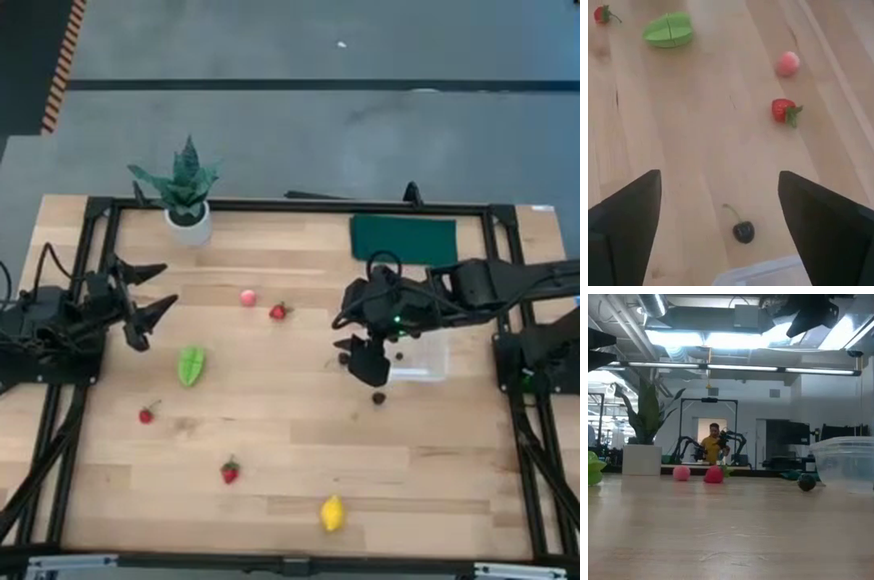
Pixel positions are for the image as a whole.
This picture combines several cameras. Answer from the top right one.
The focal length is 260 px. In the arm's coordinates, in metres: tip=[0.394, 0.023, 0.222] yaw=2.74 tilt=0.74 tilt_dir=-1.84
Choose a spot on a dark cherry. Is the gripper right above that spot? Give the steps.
Dark cherry: pixel (742, 231)
Where the gripper would land: (729, 222)
Error right in the image ≈ 0.015 m
Error up in the image ≈ -0.011 m
Image right, in the arm's axes = (cos(yaw), sin(yaw)) = (cos(2.74), sin(2.74)) = (-0.920, 0.391)
Image up, in the arm's axes = (-sin(yaw), cos(yaw)) = (-0.391, -0.920)
Move = error right × image right + error up × image up = 0.015 × (-0.920, 0.391) + (-0.011) × (-0.391, -0.920) = (-0.009, 0.016) m
New position = tip + move = (0.394, 0.023) + (-0.009, 0.016) = (0.385, 0.039) m
Distance to move = √((-0.009)² + 0.016²) = 0.018 m
Lined up (within 0.02 m)? 0.018 < 0.02, so yes
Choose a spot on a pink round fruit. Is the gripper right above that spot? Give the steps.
Pink round fruit: pixel (787, 63)
Where the gripper would land: (729, 222)
Error right in the image ≈ 0.092 m
Error up in the image ≈ 0.214 m
Image right, in the arm's axes = (cos(yaw), sin(yaw)) = (cos(2.74), sin(2.74)) = (-0.920, 0.391)
Image up, in the arm's axes = (-sin(yaw), cos(yaw)) = (-0.391, -0.920)
Move = error right × image right + error up × image up = 0.092 × (-0.920, 0.391) + 0.214 × (-0.391, -0.920) = (-0.168, -0.161) m
New position = tip + move = (0.394, 0.023) + (-0.168, -0.161) = (0.226, -0.138) m
Distance to move = √((-0.168)² + (-0.161)²) = 0.233 m
Lined up (within 0.02 m)? 0.233 ≥ 0.02, so no
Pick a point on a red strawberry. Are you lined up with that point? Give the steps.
Red strawberry: pixel (784, 110)
Where the gripper would land: (729, 222)
Error right in the image ≈ 0.078 m
Error up in the image ≈ 0.139 m
Image right, in the arm's axes = (cos(yaw), sin(yaw)) = (cos(2.74), sin(2.74)) = (-0.920, 0.391)
Image up, in the arm's axes = (-sin(yaw), cos(yaw)) = (-0.391, -0.920)
Move = error right × image right + error up × image up = 0.078 × (-0.920, 0.391) + 0.139 × (-0.391, -0.920) = (-0.126, -0.097) m
New position = tip + move = (0.394, 0.023) + (-0.126, -0.097) = (0.268, -0.074) m
Distance to move = √((-0.126)² + (-0.097)²) = 0.159 m
Lined up (within 0.02 m)? 0.159 ≥ 0.02, so no
